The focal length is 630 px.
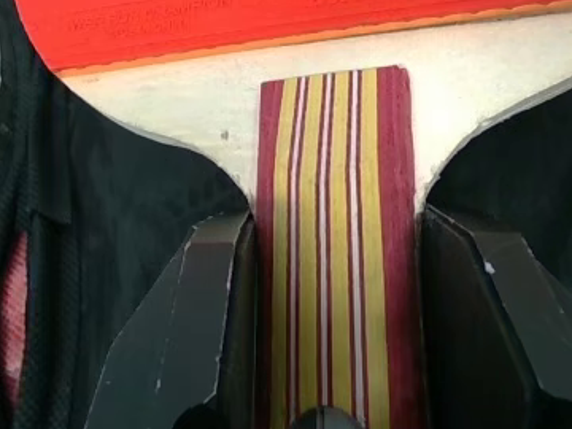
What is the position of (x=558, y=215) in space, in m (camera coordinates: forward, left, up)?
(0.108, -0.046, 0.000)

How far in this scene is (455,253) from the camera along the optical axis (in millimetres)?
78

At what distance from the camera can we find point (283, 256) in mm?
88

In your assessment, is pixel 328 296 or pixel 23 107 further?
pixel 23 107

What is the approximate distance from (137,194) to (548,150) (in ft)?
0.256

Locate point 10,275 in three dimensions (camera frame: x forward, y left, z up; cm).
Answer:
(12.7, 5.7, -1.3)

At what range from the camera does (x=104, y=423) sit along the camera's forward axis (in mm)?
59

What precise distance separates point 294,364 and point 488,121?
0.046m

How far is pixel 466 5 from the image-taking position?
0.316 ft

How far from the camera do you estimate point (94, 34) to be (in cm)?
11.3

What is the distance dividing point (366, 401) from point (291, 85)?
0.049 meters

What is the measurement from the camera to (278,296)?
0.086 meters

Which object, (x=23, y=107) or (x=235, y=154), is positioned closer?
(x=235, y=154)

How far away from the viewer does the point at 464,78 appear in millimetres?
95

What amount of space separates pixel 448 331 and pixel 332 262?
0.017 m

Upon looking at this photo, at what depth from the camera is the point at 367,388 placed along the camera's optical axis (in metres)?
0.081

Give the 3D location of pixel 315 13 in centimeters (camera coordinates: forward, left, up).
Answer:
(10.2, -0.5, 3.3)

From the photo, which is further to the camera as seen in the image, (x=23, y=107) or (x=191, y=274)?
(x=23, y=107)

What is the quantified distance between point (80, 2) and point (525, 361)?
9.8 centimetres

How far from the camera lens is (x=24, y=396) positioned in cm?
11.6
